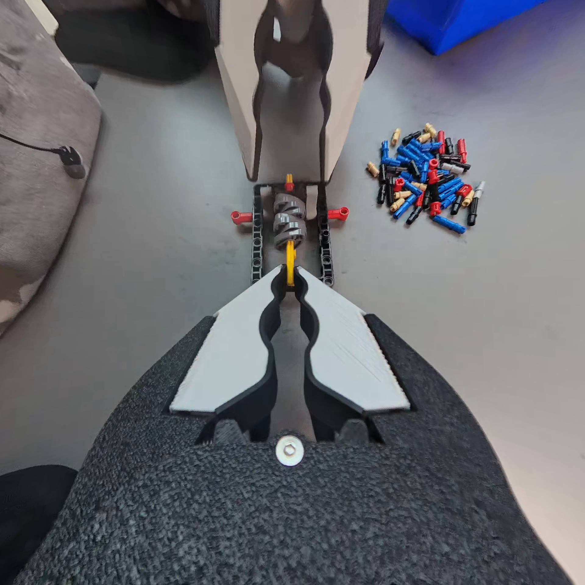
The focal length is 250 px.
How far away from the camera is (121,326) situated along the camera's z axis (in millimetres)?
175

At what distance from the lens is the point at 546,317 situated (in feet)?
0.547

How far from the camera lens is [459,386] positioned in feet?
0.514

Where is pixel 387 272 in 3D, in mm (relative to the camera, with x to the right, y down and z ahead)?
(70, -15, 180)

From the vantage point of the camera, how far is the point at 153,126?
0.225 meters

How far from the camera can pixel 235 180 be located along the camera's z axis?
0.206 meters

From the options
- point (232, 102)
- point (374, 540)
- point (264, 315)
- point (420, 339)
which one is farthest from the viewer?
point (420, 339)

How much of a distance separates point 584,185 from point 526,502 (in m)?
0.232

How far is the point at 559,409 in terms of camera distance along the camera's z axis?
0.151 metres

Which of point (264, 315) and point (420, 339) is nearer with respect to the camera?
point (264, 315)

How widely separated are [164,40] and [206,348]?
0.312 meters

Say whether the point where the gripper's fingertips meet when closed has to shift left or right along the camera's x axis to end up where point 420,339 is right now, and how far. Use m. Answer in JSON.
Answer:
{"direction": "right", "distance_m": 0.087}

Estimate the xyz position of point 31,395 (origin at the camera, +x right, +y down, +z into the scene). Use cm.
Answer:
(-17.3, 6.9, 16.3)

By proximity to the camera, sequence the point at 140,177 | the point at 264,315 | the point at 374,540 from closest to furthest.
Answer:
the point at 374,540, the point at 264,315, the point at 140,177

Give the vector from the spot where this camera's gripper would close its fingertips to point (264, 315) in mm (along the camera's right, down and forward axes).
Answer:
(-11, 23, -57)

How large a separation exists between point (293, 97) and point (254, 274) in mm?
180

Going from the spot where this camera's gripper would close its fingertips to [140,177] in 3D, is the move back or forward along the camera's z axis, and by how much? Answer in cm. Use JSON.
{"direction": "forward", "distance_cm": 5.7}

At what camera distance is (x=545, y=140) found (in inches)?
8.14

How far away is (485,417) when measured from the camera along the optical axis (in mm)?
151

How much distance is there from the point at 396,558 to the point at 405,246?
179 millimetres

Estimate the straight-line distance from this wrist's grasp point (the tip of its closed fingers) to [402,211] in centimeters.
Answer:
10.3

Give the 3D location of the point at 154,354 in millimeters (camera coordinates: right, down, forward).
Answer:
(-95, 42, 169)

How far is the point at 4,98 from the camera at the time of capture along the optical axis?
0.165 metres

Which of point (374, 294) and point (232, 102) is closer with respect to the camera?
point (232, 102)

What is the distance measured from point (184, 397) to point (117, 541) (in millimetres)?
29

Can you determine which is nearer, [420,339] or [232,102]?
[232,102]

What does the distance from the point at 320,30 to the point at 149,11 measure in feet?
0.728
